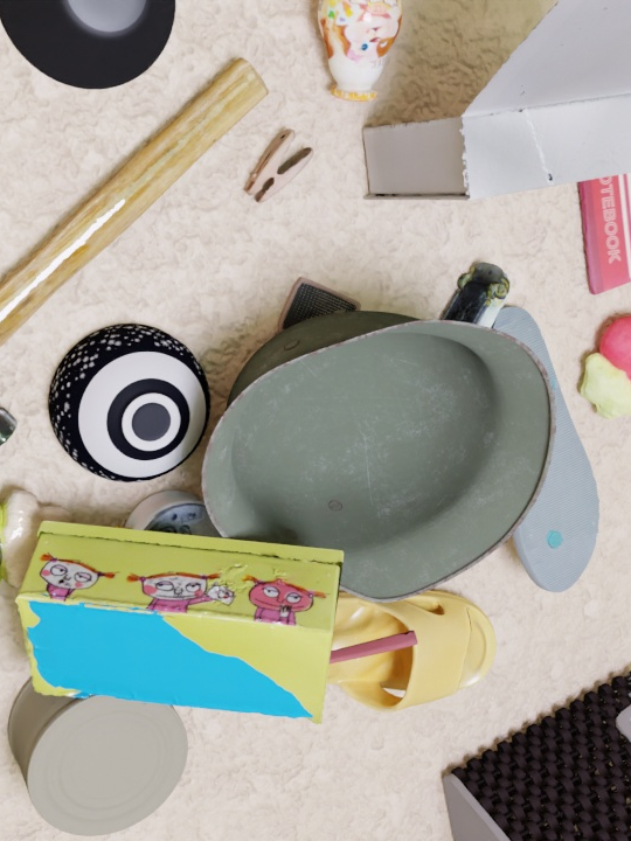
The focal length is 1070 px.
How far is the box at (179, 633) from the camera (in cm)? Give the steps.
Edge pixels: (16, 604), (332, 637)
Physical size across the view ≈ 23.0 cm
Size in pixels = √((332 - 16)² + (637 - 604)²) = 318 px
Distance = focal length · physical size / size in pixels = 1070 · 23.0 / 318 = 77.4 cm
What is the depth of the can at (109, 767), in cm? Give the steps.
Edge pixels: (8, 743), (187, 743)
Physical size across the view ≈ 14.1 cm
Size in pixels = 187 - 8 = 179 px
Distance = focal length · physical size / size in pixels = 1070 · 14.1 / 179 = 84.3 cm
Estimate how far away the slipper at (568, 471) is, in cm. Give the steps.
Edge pixels: (525, 311), (549, 591)
Physical size across the view ≈ 26.0 cm
Size in pixels = √((549 - 525)² + (591 - 311)²) = 281 px
Distance = focal length · physical size / size in pixels = 1070 · 26.0 / 281 = 99.0 cm
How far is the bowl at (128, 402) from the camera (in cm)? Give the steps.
Edge pixels: (47, 402), (210, 402)
Physical size across the view ≈ 12.0 cm
Size in pixels = 210 - 47 = 163 px
Distance = focal length · physical size / size in pixels = 1070 · 12.0 / 163 = 78.8 cm
